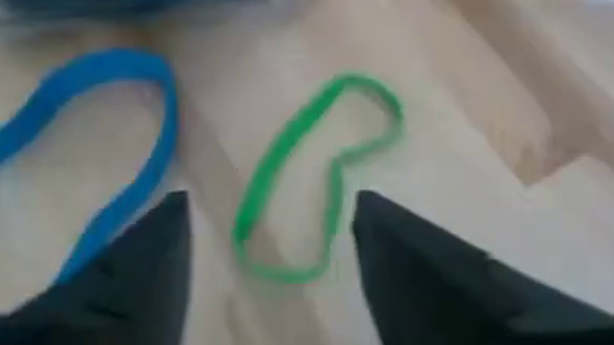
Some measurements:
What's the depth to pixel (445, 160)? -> 16.3cm.
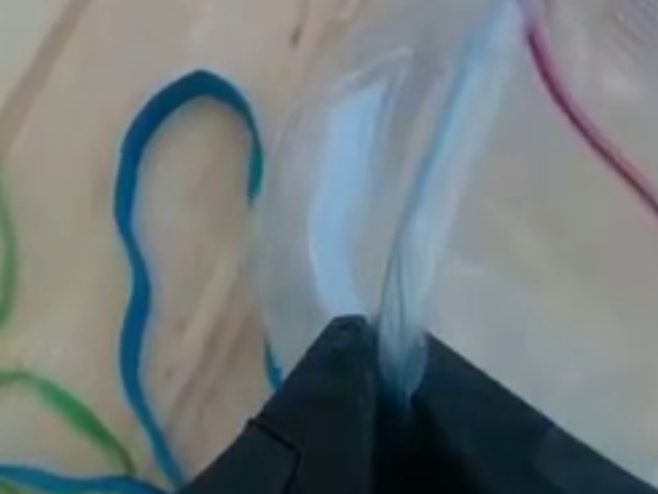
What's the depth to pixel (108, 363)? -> 27.1cm.
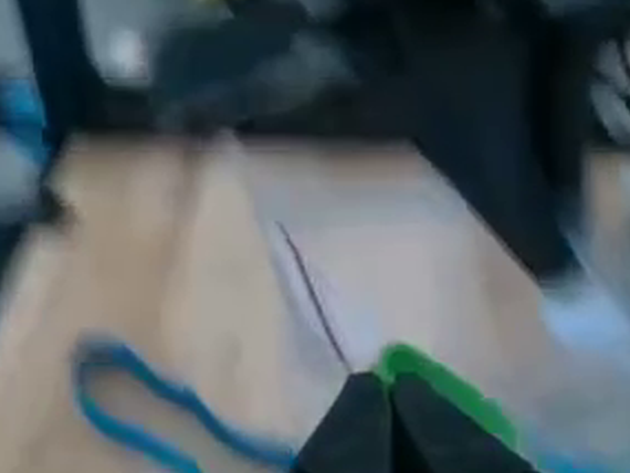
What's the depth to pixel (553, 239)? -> 19.6cm.
